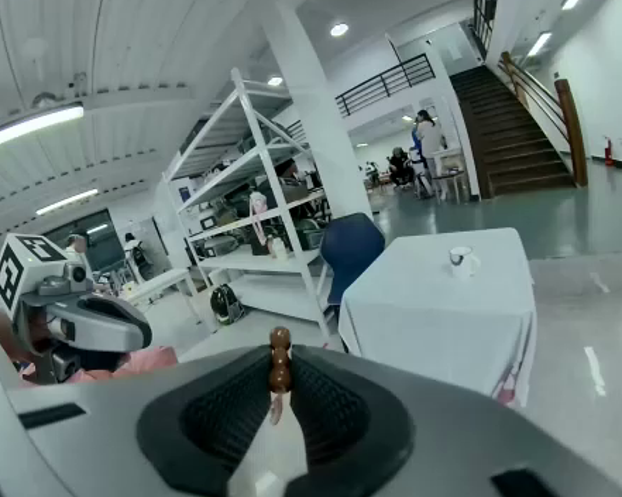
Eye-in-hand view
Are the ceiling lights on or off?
The ceiling lights are on.

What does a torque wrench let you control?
How tightly a bolt is turned.

depth check: the point at (233, 212) beyond the cup seen at (460, 261)?
yes

For the log: distance between the point at (216, 178) and the cup seen at (460, 261)?
1.67 metres

Let me know the depth of the point at (315, 417).
0.08 metres

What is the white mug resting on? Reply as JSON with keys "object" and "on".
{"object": "white mug", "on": "table with a white cloth"}

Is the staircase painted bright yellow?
No, it's dark brown.

Using depth, how far is the point at (319, 410) from the point at (285, 48)?
2.13 metres

